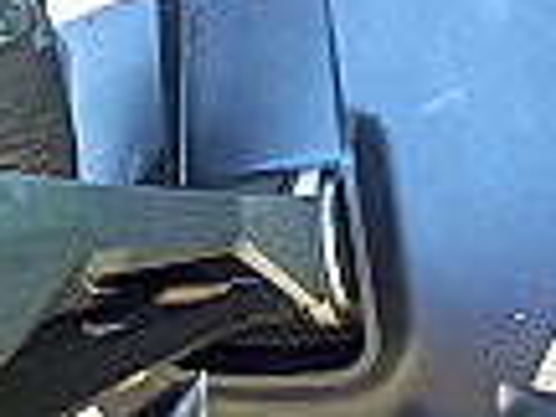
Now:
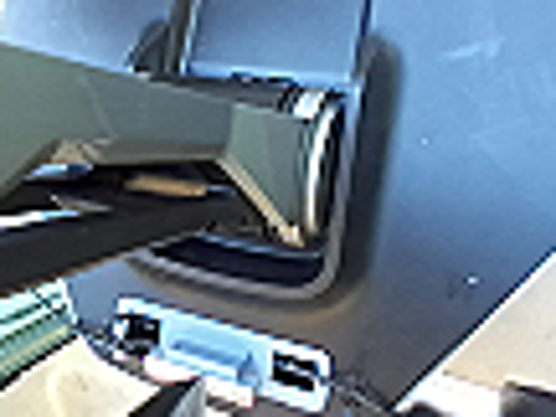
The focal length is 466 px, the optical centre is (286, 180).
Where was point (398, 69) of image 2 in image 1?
[381, 133]
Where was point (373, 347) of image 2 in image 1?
[439, 415]
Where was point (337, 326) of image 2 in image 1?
[398, 402]
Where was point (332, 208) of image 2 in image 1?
[357, 278]
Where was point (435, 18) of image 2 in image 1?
[401, 81]
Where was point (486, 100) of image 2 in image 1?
[471, 140]
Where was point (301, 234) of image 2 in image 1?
[333, 310]
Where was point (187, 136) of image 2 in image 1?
[205, 232]
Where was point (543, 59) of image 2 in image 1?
[509, 92]
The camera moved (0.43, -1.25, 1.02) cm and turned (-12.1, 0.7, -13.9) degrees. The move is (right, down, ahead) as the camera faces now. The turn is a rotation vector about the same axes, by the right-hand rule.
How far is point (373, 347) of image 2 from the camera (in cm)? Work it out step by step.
In image 1: (439, 415)
Lens distortion: small
Without the rotation = (439, 415) rotated by (12.1, -0.7, 13.9) degrees = (376, 328)
Shift in y = 328 − 347 = -19 px
Pixels from centre = 328 − 180 = 148 px
Depth = (focal length × move down − pixels from centre × move ahead) ÷ shift = (466 × (-1.25) − 148 × 1.02) ÷ (-19) = (-582.5 − 150.96) ÷ (-19) = -733.46 ÷ (-19) = 38.6 cm
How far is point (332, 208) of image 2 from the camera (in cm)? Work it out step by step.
In image 1: (357, 278)
Lens distortion: small
Without the rotation = (357, 278) rotated by (12.1, -0.7, 13.9) degrees = (336, 192)
Shift in y = 192 − 208 = -16 px
Pixels from centre = 192 − 180 = 12 px
Depth = (focal length × move down − pixels from centre × move ahead) ÷ shift = (466 × (-1.25) − 12 × 1.02) ÷ (-16) = (-582.5 − 12.24) ÷ (-16) = -594.74 ÷ (-16) = 37.2 cm
